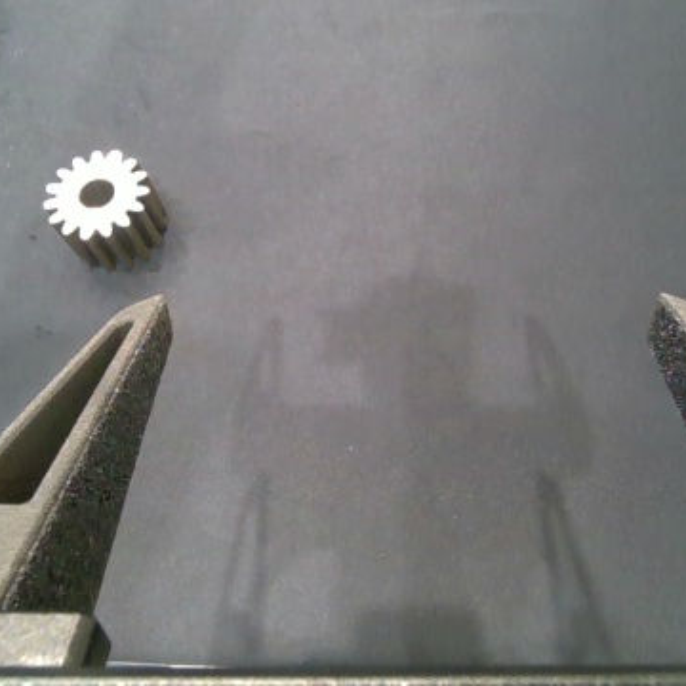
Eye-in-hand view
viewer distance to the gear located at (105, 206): 238 mm.
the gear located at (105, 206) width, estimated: 40 mm.
